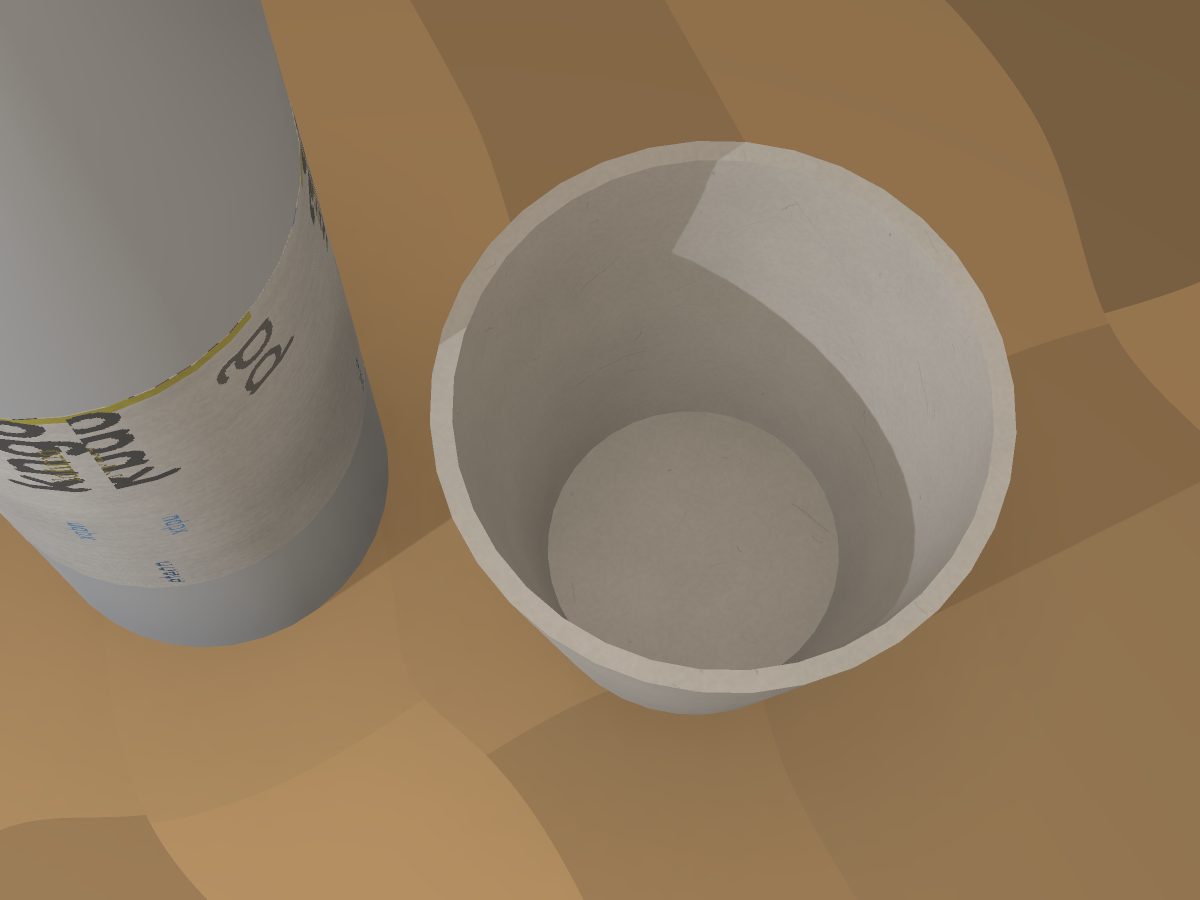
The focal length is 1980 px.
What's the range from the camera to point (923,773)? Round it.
Seen from the camera, point (923,773) lies at a depth of 33 centimetres.
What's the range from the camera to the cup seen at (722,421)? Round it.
Seen from the camera, the cup seen at (722,421) lies at a depth of 34 centimetres.
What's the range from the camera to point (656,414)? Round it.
Seen from the camera, point (656,414) lies at a depth of 34 centimetres.
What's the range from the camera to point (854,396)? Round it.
Seen from the camera, point (854,396) lies at a depth of 31 centimetres.
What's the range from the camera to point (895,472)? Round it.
Seen from the camera, point (895,472) lies at a depth of 30 centimetres.
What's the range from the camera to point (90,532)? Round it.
Seen from the camera, point (90,532) lies at a depth of 27 centimetres.
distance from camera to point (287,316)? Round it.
The depth of point (287,316) is 24 centimetres.
